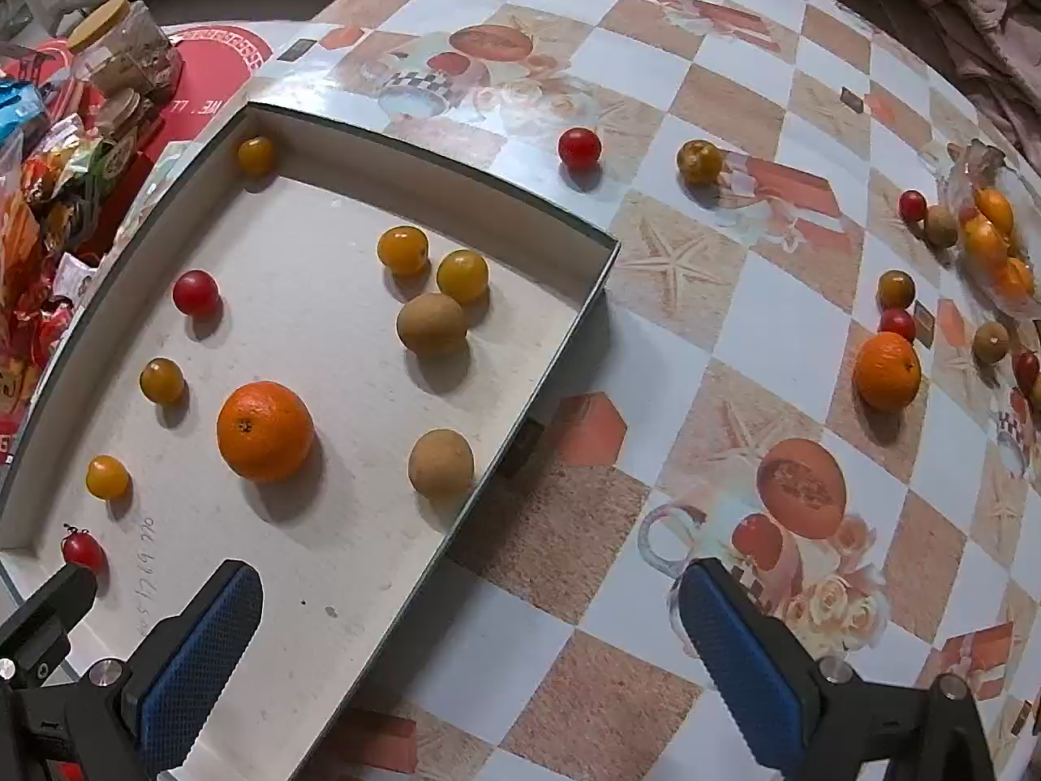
> In 'from the camera, the smaller orange at <888, 372> is on the ___ of the brown round fruit at <429, 324>', which option is correct, left or right?
right
> Coming at the brown round fruit at <429, 324> from the same side as the smaller orange at <888, 372>: is that the right or left in the camera image?
right
